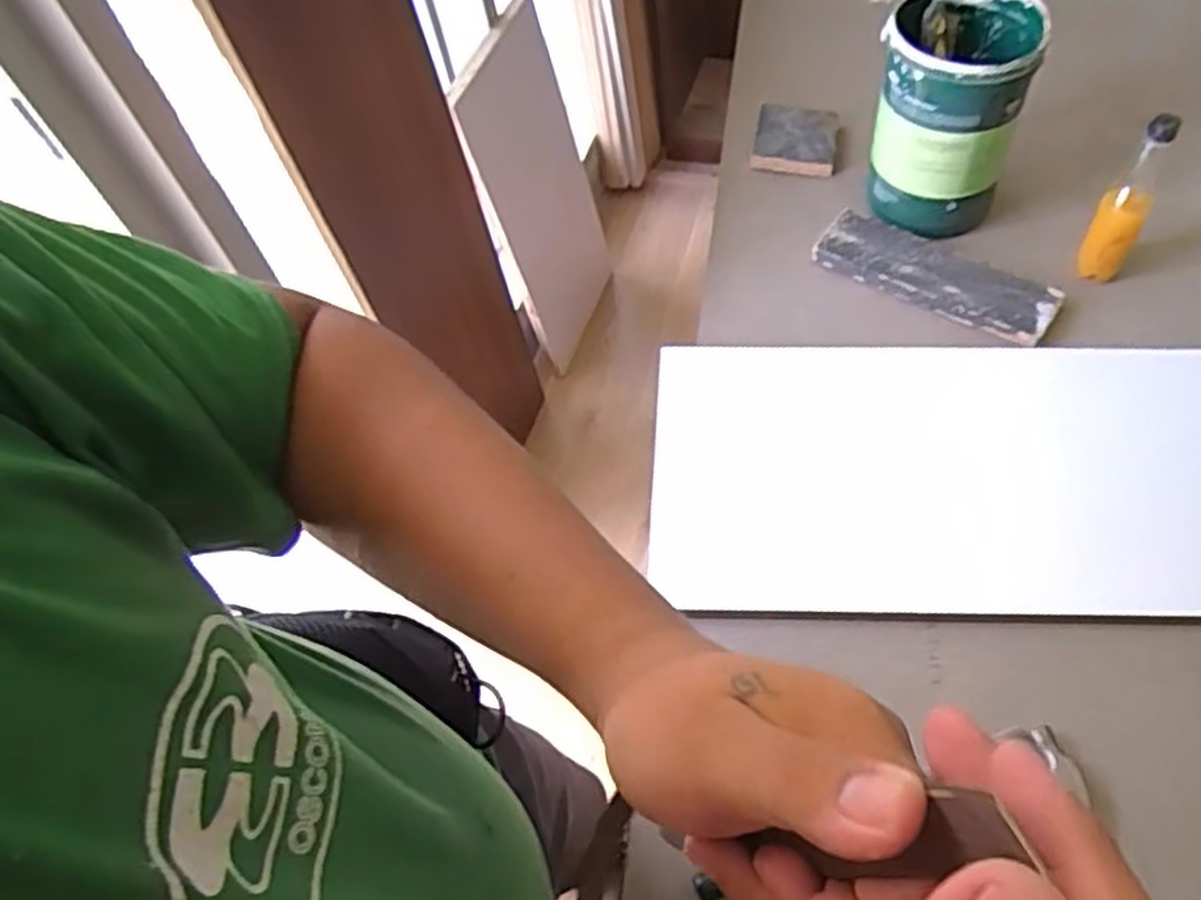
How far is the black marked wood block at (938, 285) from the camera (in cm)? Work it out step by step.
Edge pixels: (822, 233), (1052, 324)
Actual size ≈ 30.8 cm
Apparent size = sqrt((1052 - 822)^2 + (324 - 233)^2) = 247 px
Focal length ≈ 830 px
Depth = focal length * actual size / apparent size = 830 * 30.8 / 247 = 103.5 cm
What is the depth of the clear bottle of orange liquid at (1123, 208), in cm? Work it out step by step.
Edge pixels: (1167, 112), (1091, 281)
Actual size ≈ 21.6 cm
Apparent size = sqrt((1167 - 1091)^2 + (281 - 112)^2) = 185 px
Depth = focal length * actual size / apparent size = 830 * 21.6 / 185 = 96.9 cm
